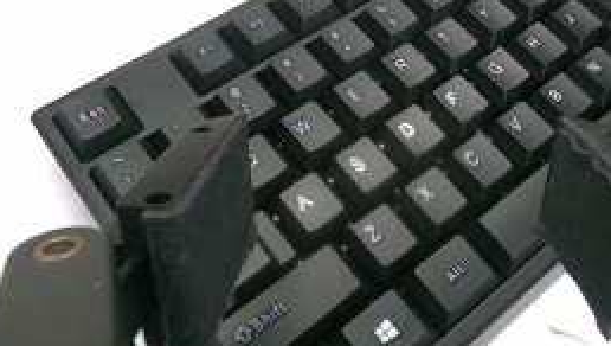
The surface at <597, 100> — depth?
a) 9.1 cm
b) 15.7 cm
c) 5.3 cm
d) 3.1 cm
b
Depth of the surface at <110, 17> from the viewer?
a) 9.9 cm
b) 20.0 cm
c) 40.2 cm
b
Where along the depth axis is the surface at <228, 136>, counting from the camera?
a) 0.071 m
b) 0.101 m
b
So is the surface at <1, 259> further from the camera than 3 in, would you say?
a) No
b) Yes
b
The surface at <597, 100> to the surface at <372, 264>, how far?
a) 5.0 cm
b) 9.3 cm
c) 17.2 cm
b
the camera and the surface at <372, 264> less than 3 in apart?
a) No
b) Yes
a
